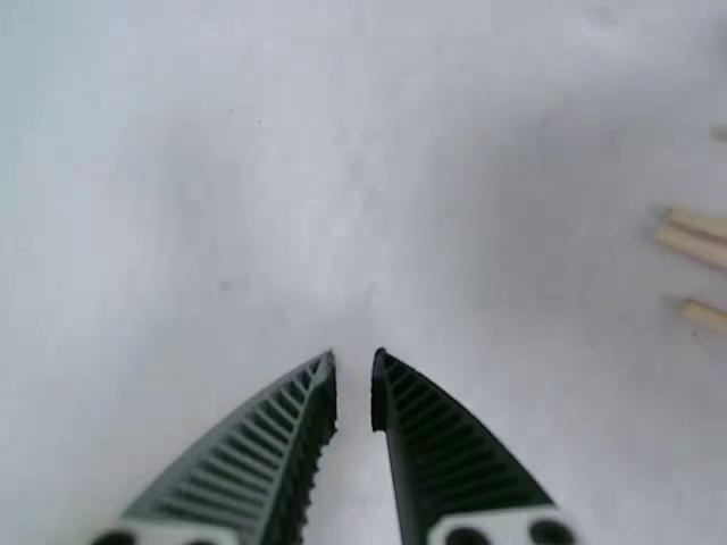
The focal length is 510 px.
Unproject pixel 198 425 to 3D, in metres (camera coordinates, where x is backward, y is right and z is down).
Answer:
(-0.167, -0.053, 0.050)

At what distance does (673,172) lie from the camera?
0.150 meters

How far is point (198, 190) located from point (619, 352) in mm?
148

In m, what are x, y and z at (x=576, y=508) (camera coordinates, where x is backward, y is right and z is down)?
(-0.137, 0.057, 0.063)

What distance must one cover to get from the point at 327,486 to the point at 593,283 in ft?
0.321

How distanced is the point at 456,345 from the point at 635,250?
5.8cm

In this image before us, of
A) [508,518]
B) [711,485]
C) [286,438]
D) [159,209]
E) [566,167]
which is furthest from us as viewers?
[159,209]

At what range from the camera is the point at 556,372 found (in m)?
0.146

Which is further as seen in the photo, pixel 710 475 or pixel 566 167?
pixel 566 167

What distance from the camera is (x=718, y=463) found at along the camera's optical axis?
0.132 metres

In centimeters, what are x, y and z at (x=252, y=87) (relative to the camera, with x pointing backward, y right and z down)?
(-19.2, -4.1, -6.9)

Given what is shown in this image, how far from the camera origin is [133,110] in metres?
0.203

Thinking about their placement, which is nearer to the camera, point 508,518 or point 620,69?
point 508,518

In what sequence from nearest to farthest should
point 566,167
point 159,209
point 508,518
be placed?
point 508,518
point 566,167
point 159,209

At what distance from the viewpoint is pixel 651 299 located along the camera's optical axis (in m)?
0.144

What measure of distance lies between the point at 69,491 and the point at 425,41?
195mm

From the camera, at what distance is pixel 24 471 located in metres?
0.178

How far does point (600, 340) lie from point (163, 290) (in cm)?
14.3

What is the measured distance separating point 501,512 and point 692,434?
8.4cm

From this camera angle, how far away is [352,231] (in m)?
0.170

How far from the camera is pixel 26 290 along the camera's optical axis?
0.641 feet

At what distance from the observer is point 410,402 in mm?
112

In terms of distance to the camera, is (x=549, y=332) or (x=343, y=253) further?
(x=343, y=253)
